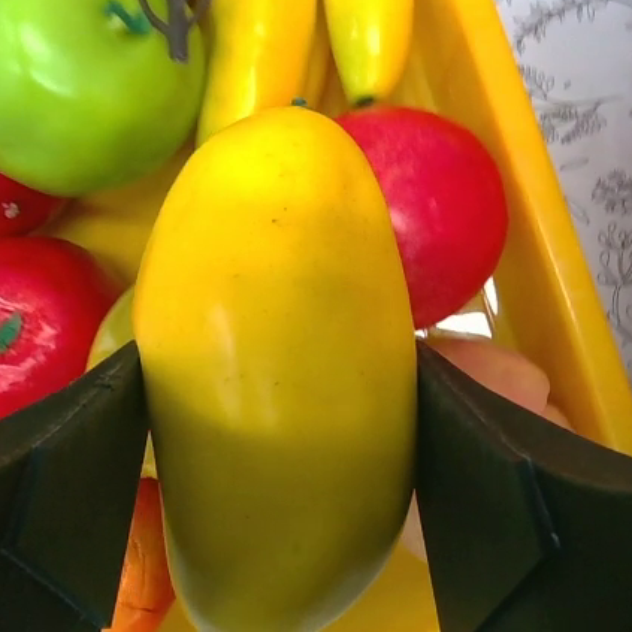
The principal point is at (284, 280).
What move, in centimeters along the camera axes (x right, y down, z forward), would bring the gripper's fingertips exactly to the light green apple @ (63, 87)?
[-5.7, -7.0, 0.5]

